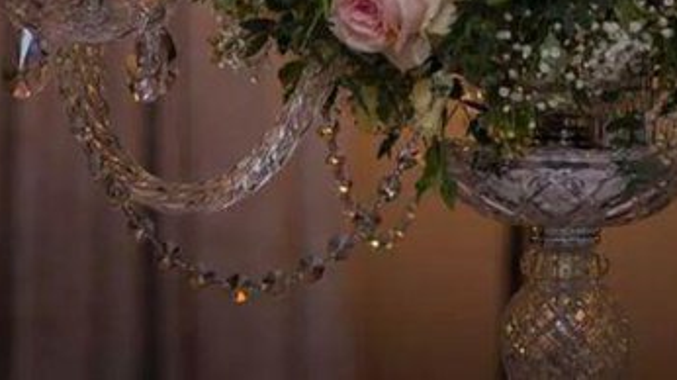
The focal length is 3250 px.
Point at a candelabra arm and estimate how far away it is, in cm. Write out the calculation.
Location: (169, 190)
Opposite edges: (69, 126), (294, 153)
Size in the image = sqrt((294 - 69)^2 + (153 - 126)^2) = 227 px
True size ≈ 13.1 cm
Distance = focal length * true size / size in the image = 3250 * 13.1 / 227 = 187.6 cm
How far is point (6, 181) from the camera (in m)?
2.433
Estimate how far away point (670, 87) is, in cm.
186.9
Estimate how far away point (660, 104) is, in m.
1.890
